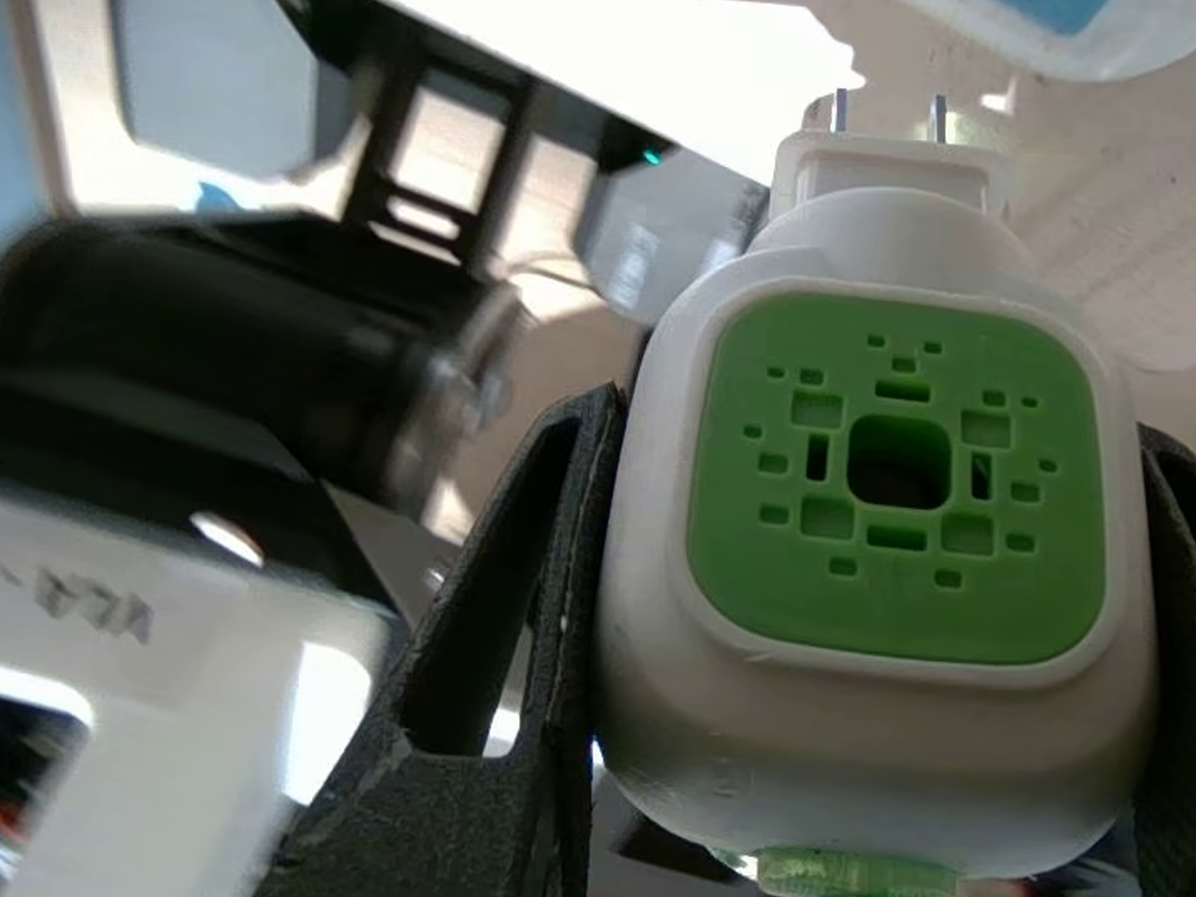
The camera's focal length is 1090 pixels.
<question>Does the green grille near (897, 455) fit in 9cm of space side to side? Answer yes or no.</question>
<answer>yes</answer>
